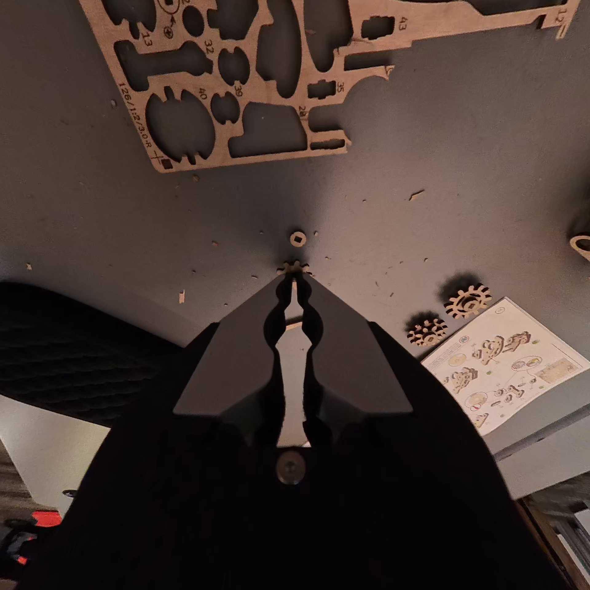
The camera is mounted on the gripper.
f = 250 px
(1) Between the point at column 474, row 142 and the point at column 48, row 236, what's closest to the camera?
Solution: point at column 474, row 142
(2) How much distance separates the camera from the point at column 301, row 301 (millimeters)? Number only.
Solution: 127
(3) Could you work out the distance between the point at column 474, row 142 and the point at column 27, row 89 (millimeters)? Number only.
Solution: 209
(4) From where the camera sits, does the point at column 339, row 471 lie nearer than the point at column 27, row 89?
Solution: yes
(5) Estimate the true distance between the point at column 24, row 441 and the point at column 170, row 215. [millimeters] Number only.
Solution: 354
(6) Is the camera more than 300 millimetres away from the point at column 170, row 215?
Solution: no
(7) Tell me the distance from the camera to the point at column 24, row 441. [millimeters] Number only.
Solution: 286
